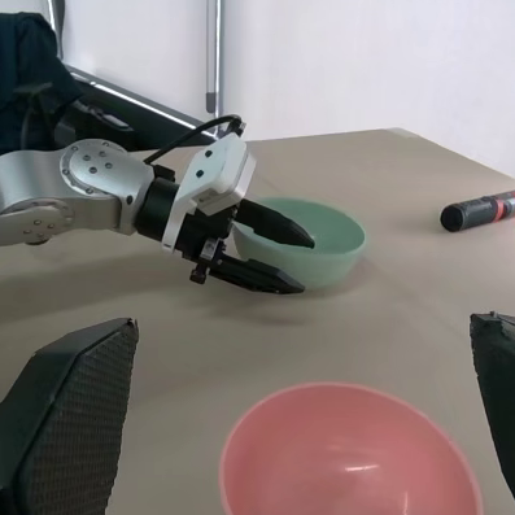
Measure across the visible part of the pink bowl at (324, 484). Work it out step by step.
Real span ≈ 13.5 cm
Edge pixels: (221, 484), (476, 484)
Apparent span = 476 − 221 = 255 px
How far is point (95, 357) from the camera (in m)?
0.080
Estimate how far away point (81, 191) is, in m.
0.368
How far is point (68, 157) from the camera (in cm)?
37.6
